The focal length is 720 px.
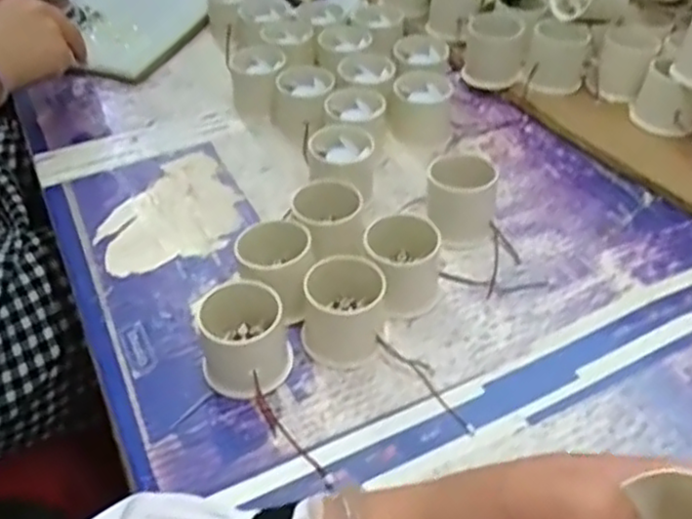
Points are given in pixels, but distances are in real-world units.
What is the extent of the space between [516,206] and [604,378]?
0.175 m

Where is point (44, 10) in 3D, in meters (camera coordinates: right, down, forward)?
(-0.264, -0.218, 0.624)

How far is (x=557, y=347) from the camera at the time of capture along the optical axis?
466mm

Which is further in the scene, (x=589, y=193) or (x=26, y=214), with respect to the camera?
(x=26, y=214)

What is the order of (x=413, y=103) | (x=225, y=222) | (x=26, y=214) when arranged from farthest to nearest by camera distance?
1. (x=26, y=214)
2. (x=413, y=103)
3. (x=225, y=222)

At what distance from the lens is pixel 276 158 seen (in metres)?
0.627

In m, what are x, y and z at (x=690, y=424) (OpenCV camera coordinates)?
(0.201, 0.097, 0.420)

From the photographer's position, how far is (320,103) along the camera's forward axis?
0.623 metres

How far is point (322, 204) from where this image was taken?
0.502m

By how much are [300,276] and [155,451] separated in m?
0.138

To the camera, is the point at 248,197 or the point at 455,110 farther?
the point at 455,110

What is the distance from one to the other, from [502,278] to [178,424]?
24.2cm

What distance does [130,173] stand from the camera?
2.001 ft

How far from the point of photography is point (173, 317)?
49.5 cm

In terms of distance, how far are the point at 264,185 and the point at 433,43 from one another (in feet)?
0.752

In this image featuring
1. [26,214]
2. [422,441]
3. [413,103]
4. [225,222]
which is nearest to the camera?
[422,441]

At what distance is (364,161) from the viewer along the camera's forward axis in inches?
22.34

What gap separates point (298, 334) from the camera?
1.575ft

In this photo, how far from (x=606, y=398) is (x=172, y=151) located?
1.363ft

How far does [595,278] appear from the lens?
50.4 cm

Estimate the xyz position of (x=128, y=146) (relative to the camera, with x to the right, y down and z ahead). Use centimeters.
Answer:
(-19.6, -10.2, 64.3)

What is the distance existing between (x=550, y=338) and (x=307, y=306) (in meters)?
0.161
